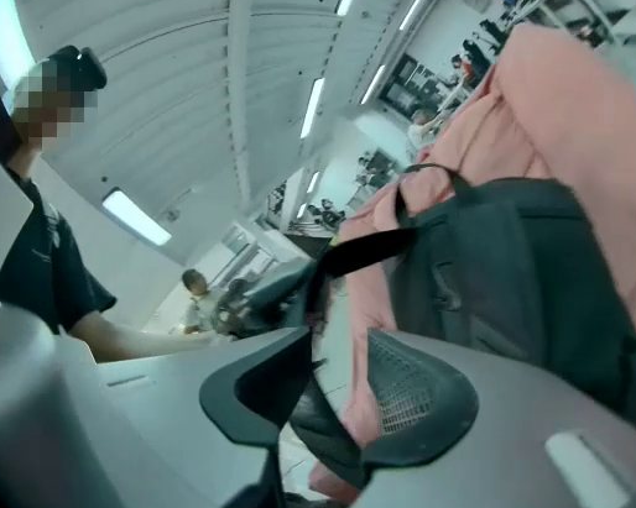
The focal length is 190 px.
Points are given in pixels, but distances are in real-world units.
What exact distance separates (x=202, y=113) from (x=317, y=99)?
1895 mm

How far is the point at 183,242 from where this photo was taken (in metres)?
3.239

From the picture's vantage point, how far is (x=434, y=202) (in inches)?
11.46

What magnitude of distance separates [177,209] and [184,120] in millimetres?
1070

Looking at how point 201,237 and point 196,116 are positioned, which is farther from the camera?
point 201,237

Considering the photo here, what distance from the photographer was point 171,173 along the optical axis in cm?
197.2

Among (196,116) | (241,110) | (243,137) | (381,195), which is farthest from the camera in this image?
(243,137)

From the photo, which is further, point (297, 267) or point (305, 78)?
point (305, 78)

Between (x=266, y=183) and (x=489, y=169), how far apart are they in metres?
4.655

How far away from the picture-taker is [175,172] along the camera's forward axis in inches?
79.26

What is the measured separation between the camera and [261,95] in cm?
212.0

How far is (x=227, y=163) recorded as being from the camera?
278.2 centimetres

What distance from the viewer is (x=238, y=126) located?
7.073ft

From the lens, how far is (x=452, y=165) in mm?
242

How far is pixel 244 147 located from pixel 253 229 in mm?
1745

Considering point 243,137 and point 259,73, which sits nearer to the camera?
point 259,73

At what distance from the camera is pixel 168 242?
9.245 ft

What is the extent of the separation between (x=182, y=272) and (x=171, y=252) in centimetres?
67.5

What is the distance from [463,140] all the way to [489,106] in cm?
7.0

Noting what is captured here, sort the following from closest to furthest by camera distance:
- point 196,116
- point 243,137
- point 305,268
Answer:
point 305,268
point 196,116
point 243,137

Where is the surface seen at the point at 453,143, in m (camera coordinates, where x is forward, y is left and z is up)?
(0.230, -0.221, 0.180)

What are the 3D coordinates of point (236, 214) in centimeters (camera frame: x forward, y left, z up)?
(390.9, 178.1, 83.9)

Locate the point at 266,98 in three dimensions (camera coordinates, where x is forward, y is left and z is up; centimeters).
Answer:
(223.2, 82.7, 229.1)
